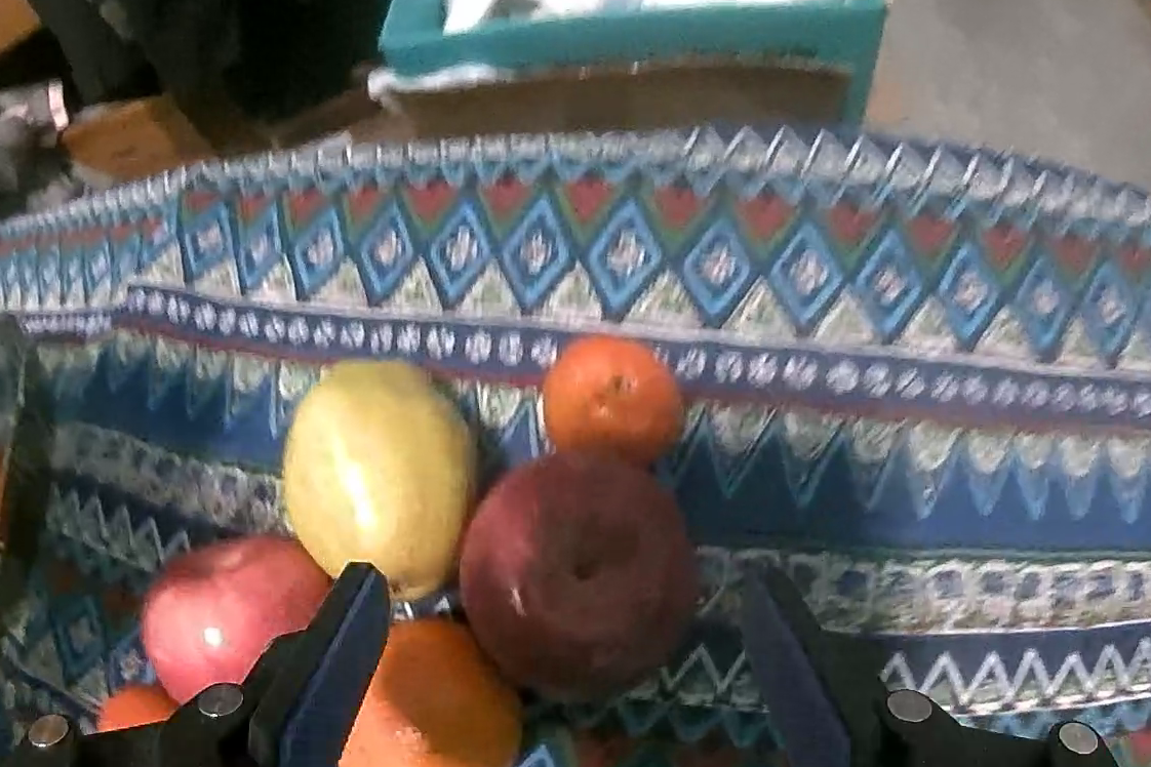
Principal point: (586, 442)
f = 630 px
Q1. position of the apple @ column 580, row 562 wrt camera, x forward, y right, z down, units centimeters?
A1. (16.3, 0.5, 3.7)

